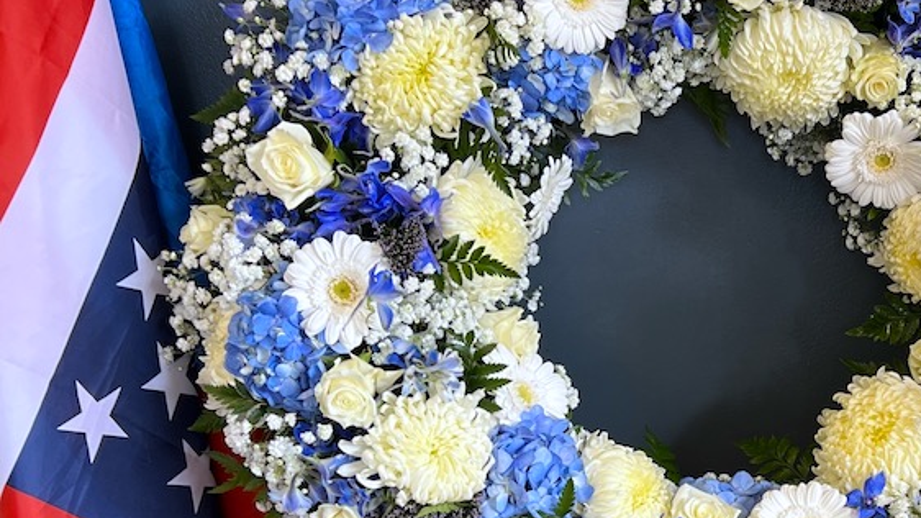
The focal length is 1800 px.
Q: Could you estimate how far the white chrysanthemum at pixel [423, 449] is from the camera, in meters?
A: Approx. 1.2 m.
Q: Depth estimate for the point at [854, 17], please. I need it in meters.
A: Approx. 1.3 m.
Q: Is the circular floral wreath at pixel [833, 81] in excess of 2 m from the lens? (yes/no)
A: No.
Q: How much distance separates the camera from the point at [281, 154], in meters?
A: Approx. 1.2 m.
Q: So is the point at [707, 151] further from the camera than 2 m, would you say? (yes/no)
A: No.
